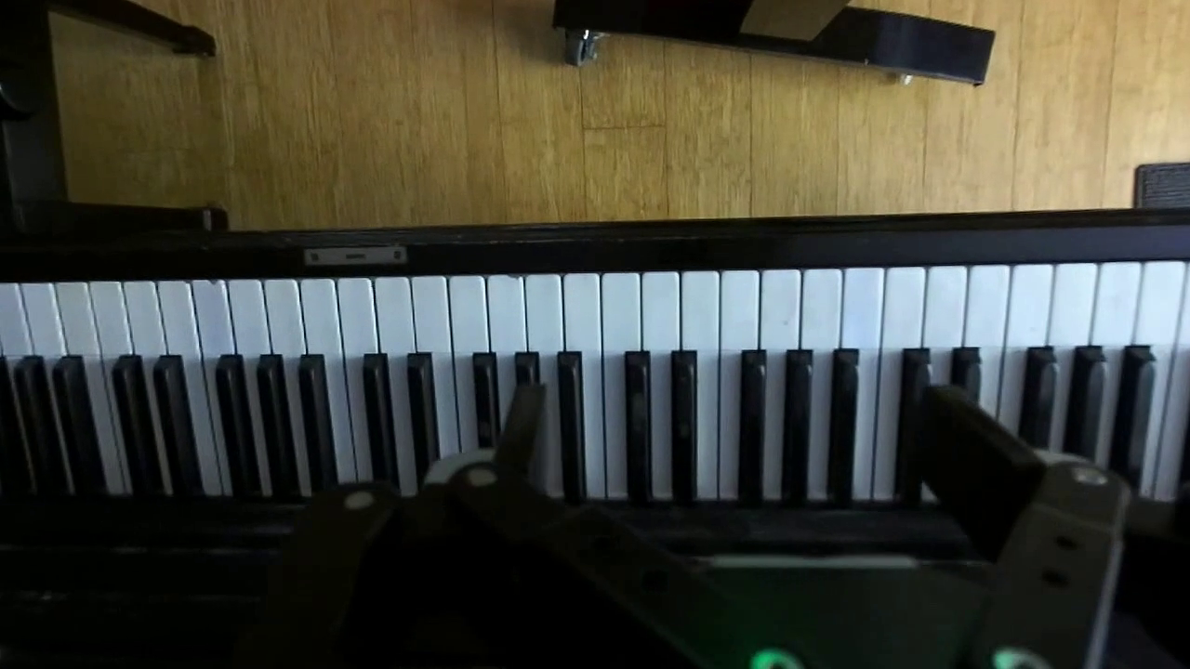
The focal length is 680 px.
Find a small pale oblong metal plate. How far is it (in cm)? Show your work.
Pixel: (355, 255)
Edges: (304, 257), (406, 255)
Span in the image = sqrt((406 - 304)**2 + (257 - 255)**2) = 102 px
Real span ~ 6.8 cm
Distance = focal length * real span / span in the image = 680 * 6.8 / 102 = 45.3 cm
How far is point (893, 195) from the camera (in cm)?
109.4
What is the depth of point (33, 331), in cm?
44.4
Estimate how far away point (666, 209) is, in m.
1.123
